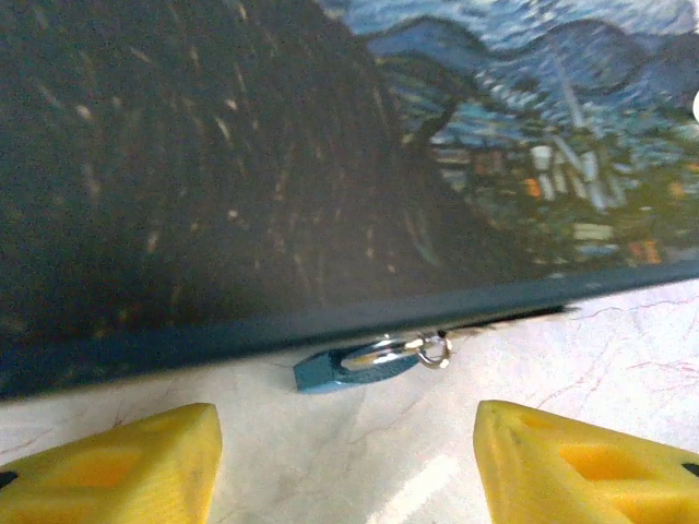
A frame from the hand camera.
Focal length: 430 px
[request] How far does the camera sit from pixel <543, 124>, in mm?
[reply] 60 mm
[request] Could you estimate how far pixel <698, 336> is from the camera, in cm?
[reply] 19 cm
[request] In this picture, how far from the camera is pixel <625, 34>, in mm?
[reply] 79 mm
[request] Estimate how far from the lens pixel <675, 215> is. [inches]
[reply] 3 in
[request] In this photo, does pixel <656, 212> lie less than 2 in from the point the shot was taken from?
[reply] no
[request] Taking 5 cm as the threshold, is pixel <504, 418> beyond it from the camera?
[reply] yes
